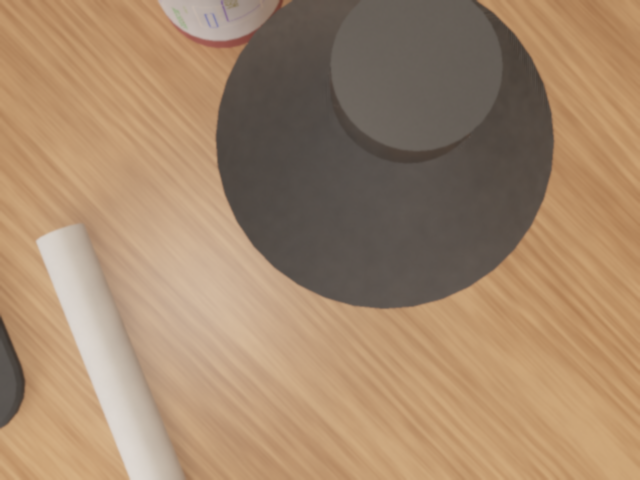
- viewer distance to the bottle near <384, 146>: 16.1 centimeters
- the surface at <242, 38> depth (from camera): 46.5 centimeters
- the surface at <241, 225> range from camera: 23.6 centimeters
- the surface at <8, 327> distance from viewpoint: 46.8 centimeters
